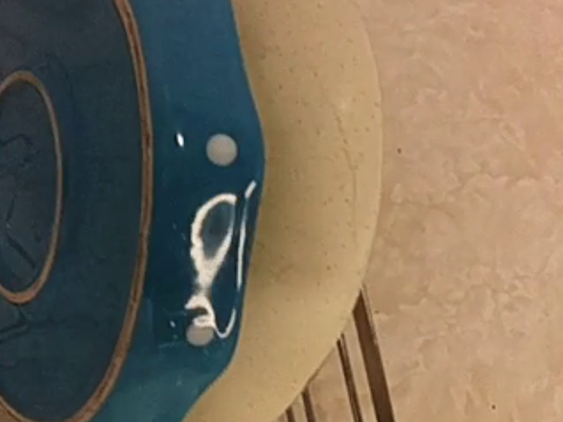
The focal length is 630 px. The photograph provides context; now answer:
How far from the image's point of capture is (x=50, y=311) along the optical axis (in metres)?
0.183

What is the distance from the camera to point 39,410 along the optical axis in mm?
191

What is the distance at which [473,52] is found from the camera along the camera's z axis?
41.6cm

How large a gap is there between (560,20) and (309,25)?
1.215 feet

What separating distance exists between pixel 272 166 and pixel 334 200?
0.019 metres

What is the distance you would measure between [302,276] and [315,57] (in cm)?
6.0

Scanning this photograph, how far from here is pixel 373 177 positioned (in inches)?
6.63

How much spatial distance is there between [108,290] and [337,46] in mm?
90

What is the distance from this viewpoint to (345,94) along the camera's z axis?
166mm

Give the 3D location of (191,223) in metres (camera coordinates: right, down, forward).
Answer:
(-0.022, 0.003, 0.149)

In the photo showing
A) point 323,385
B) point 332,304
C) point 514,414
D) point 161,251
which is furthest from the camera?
point 514,414

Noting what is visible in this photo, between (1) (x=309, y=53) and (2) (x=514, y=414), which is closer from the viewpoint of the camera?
(1) (x=309, y=53)

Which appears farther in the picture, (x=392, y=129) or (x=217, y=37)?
(x=392, y=129)

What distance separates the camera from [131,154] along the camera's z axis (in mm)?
151

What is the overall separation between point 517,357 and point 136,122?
1.008ft

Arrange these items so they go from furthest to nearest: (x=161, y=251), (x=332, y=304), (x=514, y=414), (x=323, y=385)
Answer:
1. (x=514, y=414)
2. (x=323, y=385)
3. (x=332, y=304)
4. (x=161, y=251)

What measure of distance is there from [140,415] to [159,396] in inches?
0.40

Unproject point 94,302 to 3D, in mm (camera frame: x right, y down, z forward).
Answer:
(-51, 25, 164)

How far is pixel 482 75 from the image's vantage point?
0.412 metres

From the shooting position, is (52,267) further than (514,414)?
No

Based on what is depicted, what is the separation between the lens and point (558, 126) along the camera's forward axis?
0.422 meters

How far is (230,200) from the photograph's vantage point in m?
0.150

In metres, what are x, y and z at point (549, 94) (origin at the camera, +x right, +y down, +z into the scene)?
(0.197, -0.088, 0.428)
